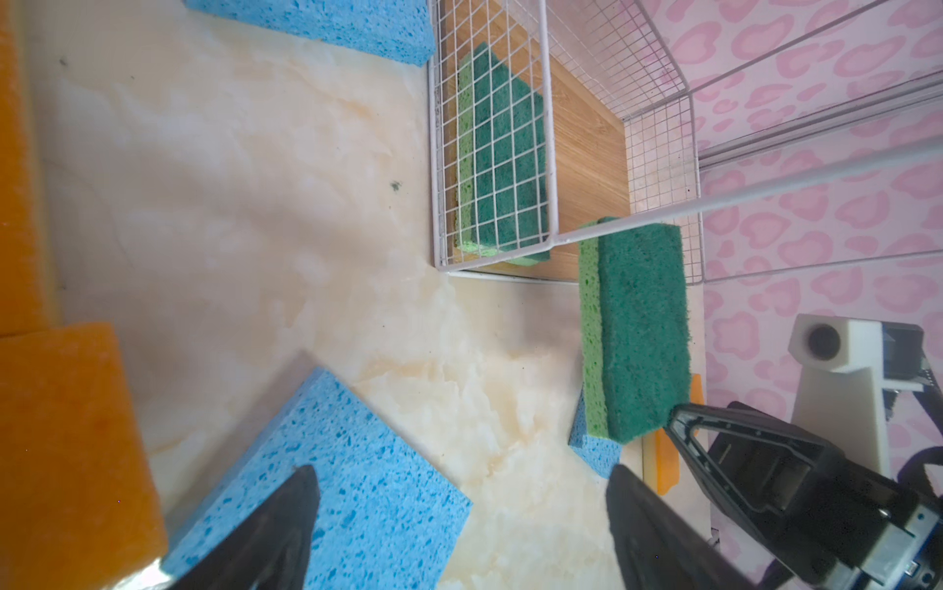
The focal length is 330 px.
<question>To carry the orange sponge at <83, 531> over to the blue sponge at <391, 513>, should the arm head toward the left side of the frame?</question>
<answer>No</answer>
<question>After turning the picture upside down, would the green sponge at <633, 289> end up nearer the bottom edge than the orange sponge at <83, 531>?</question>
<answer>Yes</answer>
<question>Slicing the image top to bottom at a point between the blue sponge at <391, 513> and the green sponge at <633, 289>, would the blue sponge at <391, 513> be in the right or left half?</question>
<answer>Left</answer>
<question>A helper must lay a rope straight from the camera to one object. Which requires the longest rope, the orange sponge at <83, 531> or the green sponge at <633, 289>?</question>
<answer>The green sponge</answer>
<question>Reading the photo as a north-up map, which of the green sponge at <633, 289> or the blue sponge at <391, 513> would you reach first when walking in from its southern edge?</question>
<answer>The blue sponge</answer>
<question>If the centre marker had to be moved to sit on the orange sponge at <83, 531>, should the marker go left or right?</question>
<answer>Left</answer>
